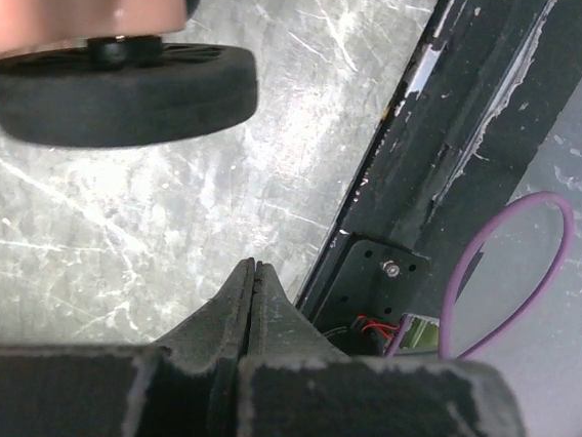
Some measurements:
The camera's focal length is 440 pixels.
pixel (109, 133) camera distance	6.7 cm.
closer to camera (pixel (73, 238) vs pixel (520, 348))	Pixel (73, 238).
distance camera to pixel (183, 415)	4.5 cm.
